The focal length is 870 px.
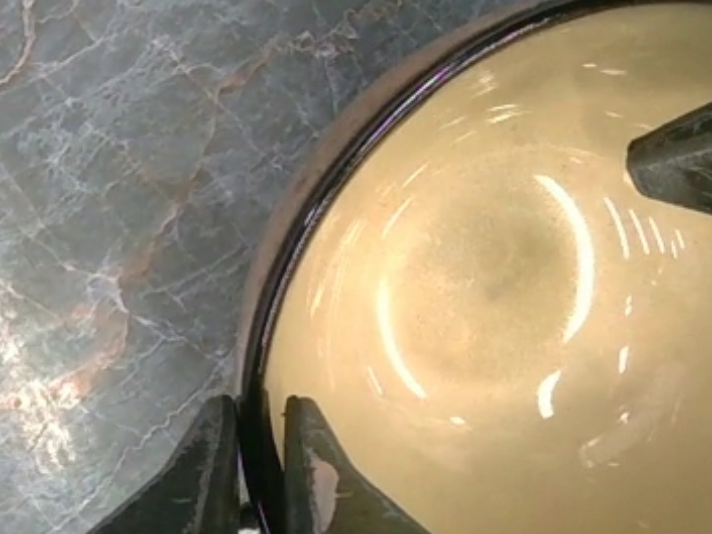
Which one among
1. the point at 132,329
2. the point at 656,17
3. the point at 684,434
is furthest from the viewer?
the point at 132,329

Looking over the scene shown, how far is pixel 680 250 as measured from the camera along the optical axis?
18.1cm

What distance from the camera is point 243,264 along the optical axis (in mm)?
205

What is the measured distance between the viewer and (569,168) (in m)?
0.175

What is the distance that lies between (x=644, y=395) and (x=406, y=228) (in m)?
0.060

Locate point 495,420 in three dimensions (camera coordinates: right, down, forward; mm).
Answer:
(28, 32, 183)

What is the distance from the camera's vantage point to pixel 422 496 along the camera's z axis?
0.172 meters

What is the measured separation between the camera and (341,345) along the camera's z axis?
0.170 meters

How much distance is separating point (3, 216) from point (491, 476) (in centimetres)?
12.3

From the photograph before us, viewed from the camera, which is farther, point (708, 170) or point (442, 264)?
point (442, 264)

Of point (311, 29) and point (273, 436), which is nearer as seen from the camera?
point (273, 436)

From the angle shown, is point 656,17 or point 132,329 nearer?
point 656,17

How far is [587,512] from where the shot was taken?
0.177 meters

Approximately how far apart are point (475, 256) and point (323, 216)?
0.056m

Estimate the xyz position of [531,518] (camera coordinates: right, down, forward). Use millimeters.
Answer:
(34, 50, 175)

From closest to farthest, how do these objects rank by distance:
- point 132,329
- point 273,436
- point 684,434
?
point 273,436
point 684,434
point 132,329

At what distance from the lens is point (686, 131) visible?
13.5 centimetres

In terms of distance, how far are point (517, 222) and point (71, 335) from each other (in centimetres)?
10.4

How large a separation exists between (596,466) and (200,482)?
10.5 centimetres

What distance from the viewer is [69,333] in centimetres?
19.9

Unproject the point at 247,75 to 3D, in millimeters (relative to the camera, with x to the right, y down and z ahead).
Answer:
(-26, -44, 204)

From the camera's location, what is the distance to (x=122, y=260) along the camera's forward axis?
0.658 ft

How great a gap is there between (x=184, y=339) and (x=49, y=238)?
0.129ft
